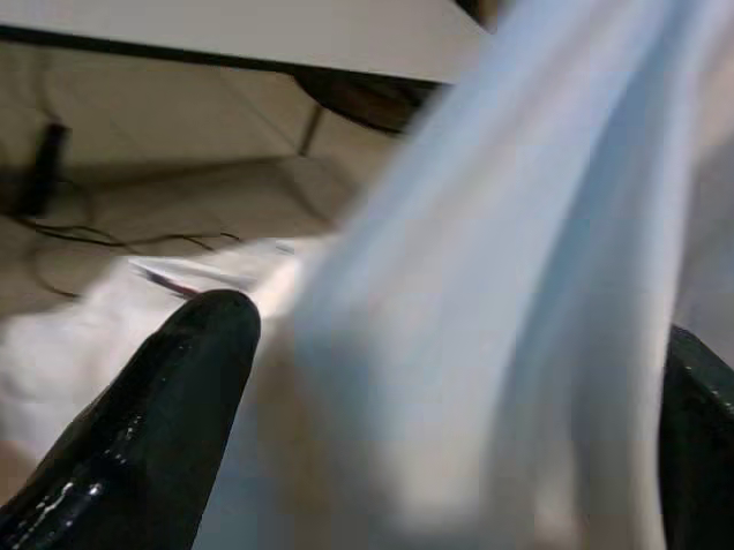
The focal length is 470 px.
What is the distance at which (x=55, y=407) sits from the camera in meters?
0.20

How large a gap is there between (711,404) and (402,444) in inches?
1.87

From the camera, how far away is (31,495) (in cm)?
5.5

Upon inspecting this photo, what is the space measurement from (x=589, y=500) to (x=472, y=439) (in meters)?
0.02

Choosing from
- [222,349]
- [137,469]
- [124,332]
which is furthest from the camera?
[124,332]

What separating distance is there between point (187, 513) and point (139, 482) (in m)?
0.01

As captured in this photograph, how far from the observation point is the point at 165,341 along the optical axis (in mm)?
75

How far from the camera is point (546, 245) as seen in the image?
0.295ft

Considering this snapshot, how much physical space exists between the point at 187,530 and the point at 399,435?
0.122 feet

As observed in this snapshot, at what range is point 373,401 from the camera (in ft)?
0.28

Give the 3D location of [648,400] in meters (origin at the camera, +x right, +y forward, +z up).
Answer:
(0.044, 0.073, -0.020)

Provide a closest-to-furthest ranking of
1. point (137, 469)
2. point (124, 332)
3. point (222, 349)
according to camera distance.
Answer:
point (137, 469) < point (222, 349) < point (124, 332)

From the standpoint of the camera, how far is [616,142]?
0.09 m

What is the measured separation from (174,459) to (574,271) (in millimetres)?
73

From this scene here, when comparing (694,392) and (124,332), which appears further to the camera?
(124,332)

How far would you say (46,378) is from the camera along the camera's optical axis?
20.7 centimetres

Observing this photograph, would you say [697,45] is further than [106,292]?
No

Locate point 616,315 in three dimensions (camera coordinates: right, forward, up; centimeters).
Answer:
(4.1, 7.7, -0.7)

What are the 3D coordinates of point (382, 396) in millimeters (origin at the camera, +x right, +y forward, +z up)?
(3, 85, -22)

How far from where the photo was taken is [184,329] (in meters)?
0.08

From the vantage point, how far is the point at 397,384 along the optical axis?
8.5 cm

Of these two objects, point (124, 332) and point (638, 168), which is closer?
point (638, 168)

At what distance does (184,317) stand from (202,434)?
0.02 meters
